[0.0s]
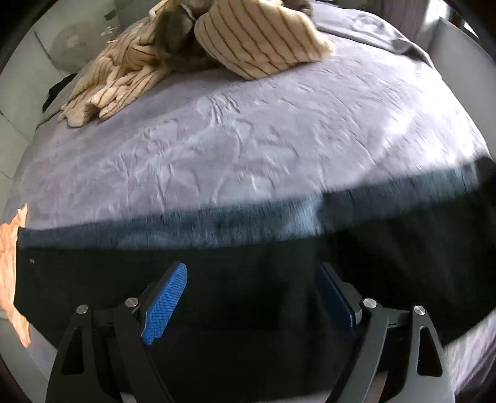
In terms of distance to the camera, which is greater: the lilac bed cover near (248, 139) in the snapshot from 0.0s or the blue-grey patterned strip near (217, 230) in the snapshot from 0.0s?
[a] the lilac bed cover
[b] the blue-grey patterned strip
a
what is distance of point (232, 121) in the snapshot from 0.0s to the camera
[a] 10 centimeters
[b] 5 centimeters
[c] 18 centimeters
c
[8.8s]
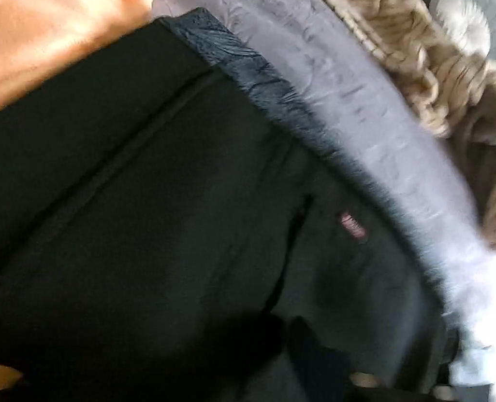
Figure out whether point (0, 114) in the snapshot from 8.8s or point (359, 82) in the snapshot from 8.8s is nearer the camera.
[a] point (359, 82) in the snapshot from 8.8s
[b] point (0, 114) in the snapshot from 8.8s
b
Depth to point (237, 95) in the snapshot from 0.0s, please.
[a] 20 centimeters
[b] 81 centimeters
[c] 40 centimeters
a
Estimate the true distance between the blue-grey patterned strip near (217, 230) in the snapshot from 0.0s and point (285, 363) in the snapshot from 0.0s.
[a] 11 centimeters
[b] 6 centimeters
a
